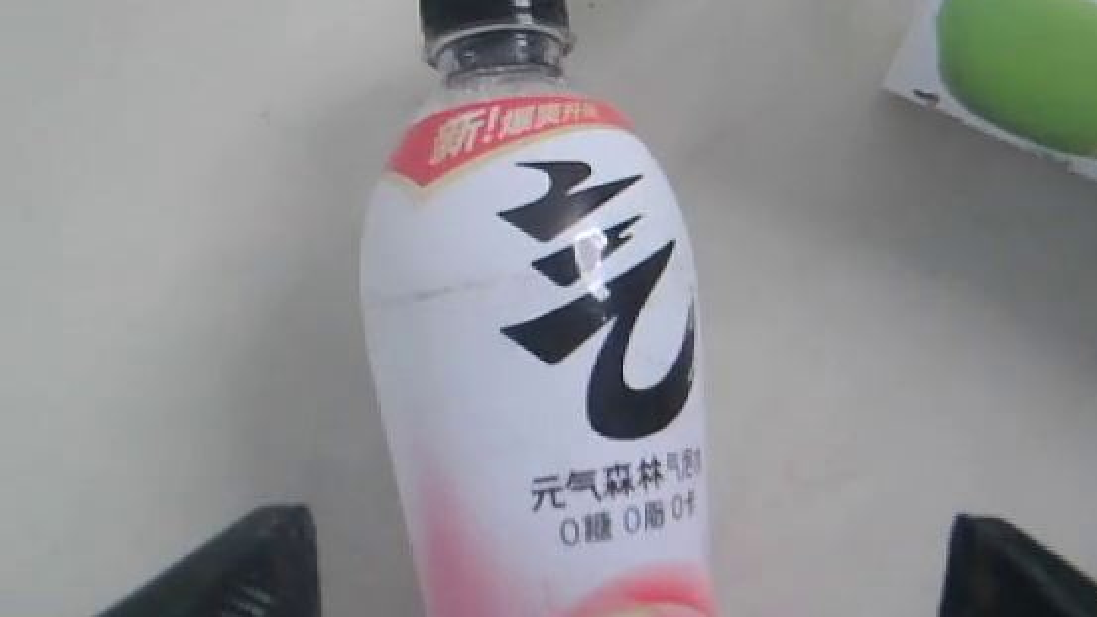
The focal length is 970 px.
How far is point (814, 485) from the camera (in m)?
0.227
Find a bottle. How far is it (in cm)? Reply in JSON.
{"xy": [530, 276], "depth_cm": 16.9}
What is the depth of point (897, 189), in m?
0.231
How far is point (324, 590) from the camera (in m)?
0.233
